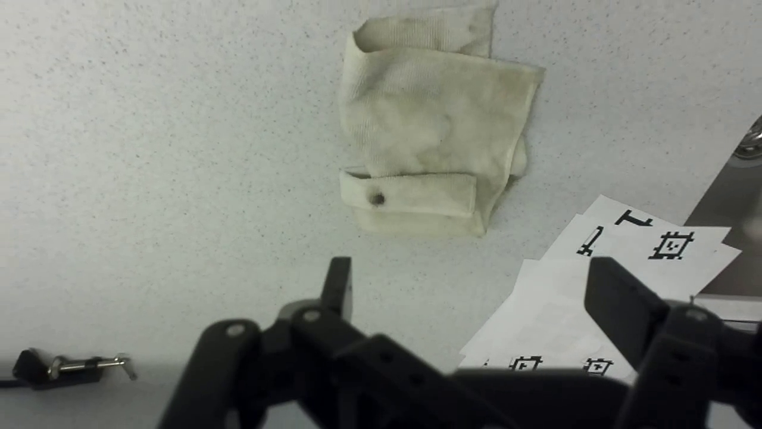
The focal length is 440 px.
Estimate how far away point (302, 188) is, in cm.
41.6
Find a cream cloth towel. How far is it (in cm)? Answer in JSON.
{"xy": [435, 102], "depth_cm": 35.0}
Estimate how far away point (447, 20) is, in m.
0.328
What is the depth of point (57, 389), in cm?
60.3
